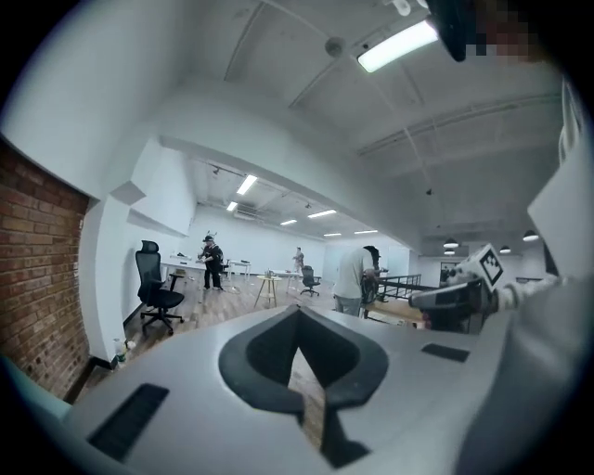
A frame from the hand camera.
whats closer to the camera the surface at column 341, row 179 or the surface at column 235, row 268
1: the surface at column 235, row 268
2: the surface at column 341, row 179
2
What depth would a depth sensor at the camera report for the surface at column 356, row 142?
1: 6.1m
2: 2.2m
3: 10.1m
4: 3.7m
2
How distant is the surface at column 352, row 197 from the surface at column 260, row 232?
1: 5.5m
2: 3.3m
1
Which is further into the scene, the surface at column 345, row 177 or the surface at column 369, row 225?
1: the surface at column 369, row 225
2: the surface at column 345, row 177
1
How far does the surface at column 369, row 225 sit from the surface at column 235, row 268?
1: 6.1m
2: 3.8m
1
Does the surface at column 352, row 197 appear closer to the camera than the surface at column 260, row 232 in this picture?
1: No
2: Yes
2
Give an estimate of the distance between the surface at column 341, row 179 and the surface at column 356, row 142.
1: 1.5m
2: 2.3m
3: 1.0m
3
